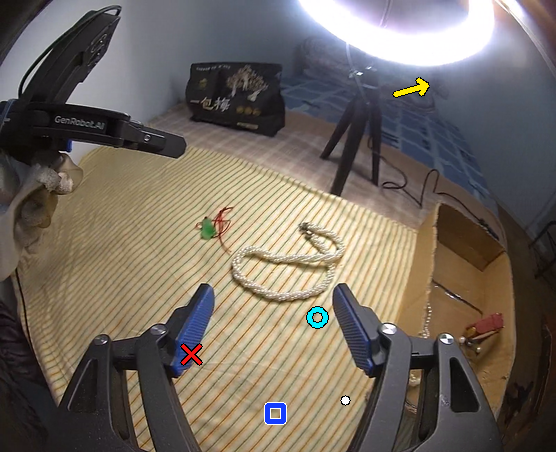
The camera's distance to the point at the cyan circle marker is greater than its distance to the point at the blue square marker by 5.8 cm.
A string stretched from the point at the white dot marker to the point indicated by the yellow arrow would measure 111.9 cm.
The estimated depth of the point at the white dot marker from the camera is 14.5 cm.
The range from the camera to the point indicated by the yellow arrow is 59.9 cm.
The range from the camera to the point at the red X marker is 7.2 cm.
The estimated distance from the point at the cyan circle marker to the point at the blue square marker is 10.4 cm.
